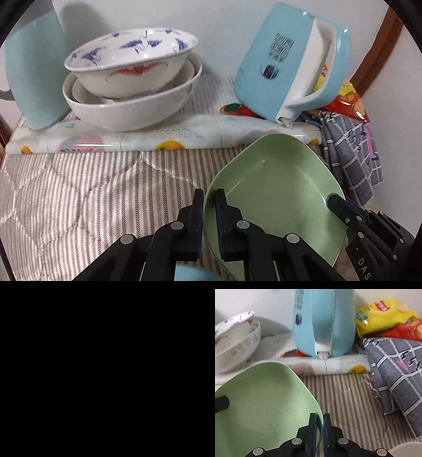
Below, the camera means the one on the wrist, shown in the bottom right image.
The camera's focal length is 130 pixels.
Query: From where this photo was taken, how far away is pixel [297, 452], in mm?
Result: Looks like 66 millimetres.
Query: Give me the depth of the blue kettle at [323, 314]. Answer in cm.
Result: Somewhere near 15 centimetres.
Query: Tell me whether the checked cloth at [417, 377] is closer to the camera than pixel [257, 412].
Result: no
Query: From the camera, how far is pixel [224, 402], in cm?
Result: Close to 13 centimetres.
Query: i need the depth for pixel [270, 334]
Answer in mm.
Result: 375 millimetres or so.
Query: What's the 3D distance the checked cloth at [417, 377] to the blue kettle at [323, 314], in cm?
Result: About 19 centimetres, straight-line.
